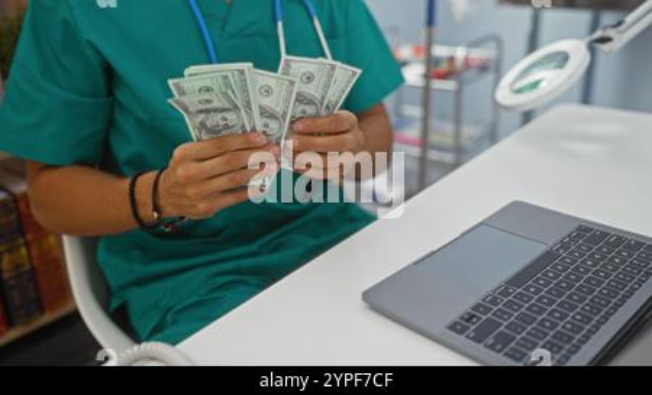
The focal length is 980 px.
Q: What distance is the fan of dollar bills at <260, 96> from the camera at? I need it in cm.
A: 85 centimeters
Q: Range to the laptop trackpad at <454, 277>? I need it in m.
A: 0.80 meters
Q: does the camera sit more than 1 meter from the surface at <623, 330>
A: No
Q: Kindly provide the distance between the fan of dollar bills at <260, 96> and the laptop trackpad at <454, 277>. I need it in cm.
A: 23 centimeters
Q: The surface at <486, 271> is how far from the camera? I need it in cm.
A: 80 centimeters
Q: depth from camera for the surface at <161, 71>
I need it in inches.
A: 38 inches
